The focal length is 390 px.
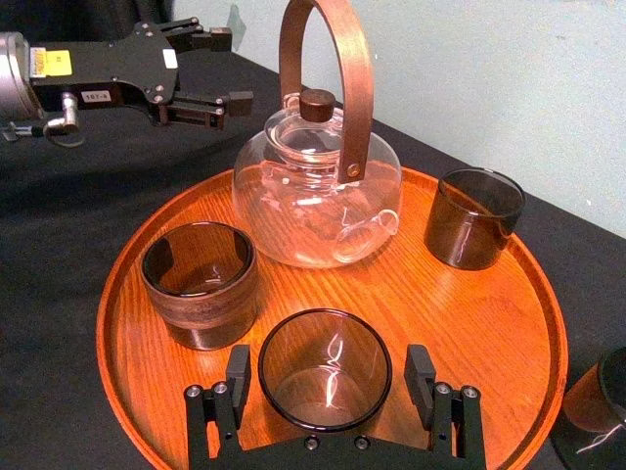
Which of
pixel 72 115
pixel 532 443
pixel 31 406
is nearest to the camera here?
pixel 532 443

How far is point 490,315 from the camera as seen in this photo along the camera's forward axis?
0.919ft

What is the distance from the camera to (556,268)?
32.2 cm

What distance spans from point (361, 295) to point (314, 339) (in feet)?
0.320

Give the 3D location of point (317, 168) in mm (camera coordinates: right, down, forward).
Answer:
(1, -51, 271)

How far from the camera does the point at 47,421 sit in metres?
0.224

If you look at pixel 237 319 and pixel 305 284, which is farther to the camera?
pixel 305 284

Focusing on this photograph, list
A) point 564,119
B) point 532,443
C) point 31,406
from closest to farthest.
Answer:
1. point 532,443
2. point 31,406
3. point 564,119

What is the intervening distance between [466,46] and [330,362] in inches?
14.19

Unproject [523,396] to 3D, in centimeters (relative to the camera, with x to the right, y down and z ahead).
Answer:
(12.8, 9.5, 23.4)

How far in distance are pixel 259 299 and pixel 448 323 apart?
139 millimetres

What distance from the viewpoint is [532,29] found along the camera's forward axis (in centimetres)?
34.6

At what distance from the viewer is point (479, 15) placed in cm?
37.5

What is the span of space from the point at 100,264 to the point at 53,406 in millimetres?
121

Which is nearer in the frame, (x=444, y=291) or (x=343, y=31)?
(x=343, y=31)

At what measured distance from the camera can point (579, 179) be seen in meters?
0.368

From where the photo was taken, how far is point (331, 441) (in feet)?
0.414

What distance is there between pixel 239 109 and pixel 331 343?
7.61 inches

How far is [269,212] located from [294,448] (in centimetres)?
18.1

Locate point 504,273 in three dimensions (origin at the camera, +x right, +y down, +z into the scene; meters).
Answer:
(0.153, 0.026, 0.311)

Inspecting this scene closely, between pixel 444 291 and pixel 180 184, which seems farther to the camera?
pixel 180 184

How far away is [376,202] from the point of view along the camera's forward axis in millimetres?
284

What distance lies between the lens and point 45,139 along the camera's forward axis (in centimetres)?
47.7
